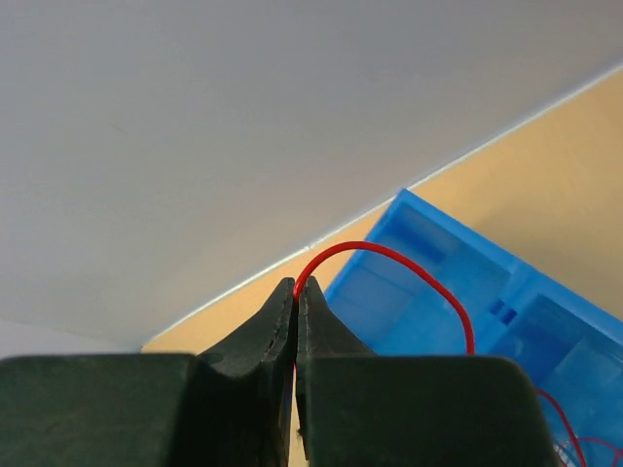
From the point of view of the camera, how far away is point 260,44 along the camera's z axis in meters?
0.353

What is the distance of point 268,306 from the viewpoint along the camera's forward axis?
0.358 ft

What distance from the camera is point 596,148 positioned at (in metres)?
0.364

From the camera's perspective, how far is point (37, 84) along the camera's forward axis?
0.379 metres

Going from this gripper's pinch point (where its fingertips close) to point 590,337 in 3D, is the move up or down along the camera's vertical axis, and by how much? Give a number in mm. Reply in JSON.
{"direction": "down", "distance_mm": 58}

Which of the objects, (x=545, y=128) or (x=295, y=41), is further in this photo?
(x=545, y=128)

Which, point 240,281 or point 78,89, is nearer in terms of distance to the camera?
point 78,89

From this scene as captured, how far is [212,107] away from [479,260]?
1.062ft

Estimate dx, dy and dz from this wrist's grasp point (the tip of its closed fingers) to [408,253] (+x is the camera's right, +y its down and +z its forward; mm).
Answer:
(104, -1, 250)

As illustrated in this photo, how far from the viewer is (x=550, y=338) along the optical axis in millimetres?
278

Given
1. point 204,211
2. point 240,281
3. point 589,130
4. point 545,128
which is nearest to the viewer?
point 589,130

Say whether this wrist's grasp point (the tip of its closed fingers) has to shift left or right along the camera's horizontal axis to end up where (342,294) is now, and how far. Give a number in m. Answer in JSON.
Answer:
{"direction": "right", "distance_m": 0.034}

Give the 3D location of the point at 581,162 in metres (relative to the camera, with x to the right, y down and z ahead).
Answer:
(0.260, -0.071, 0.368)

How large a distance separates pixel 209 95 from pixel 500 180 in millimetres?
327

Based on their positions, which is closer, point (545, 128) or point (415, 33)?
point (415, 33)

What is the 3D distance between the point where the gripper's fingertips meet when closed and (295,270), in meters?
0.471

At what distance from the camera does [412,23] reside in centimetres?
34.0

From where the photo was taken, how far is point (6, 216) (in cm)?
55.9

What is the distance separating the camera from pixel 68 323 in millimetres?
871

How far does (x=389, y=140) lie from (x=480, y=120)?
0.102 m

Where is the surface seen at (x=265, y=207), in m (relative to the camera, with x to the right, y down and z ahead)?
(-0.069, -0.041, 0.557)

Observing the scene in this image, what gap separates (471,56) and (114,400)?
0.419 meters

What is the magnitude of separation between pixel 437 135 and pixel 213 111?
0.840ft

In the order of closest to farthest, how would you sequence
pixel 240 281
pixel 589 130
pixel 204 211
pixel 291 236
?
1. pixel 589 130
2. pixel 204 211
3. pixel 291 236
4. pixel 240 281

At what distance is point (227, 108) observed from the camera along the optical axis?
41.1 centimetres

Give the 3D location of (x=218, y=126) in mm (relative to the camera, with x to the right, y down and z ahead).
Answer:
(-107, -123, 432)

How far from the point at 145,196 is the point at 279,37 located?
0.981 feet
